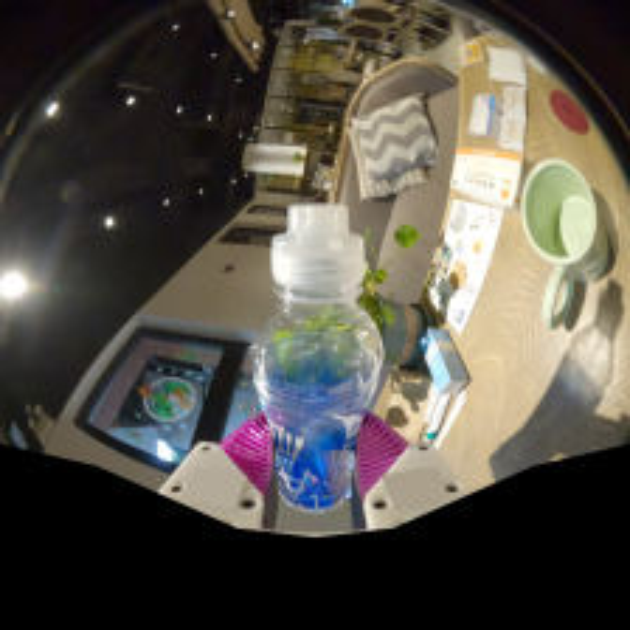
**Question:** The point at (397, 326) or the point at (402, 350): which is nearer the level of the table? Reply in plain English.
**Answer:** It's the point at (402, 350).

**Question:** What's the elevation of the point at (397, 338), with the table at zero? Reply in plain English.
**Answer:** Its height is 7.3 centimeters.

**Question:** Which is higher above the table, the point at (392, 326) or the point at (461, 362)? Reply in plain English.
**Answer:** The point at (392, 326) is higher.

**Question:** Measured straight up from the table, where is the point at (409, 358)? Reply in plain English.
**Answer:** It's 2.9 centimeters up.

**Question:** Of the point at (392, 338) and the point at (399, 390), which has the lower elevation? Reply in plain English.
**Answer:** It's the point at (399, 390).

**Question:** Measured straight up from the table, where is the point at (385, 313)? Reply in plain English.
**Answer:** It's 11.1 centimeters up.

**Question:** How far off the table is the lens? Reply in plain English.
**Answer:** The camera is at 28.2 centimeters.

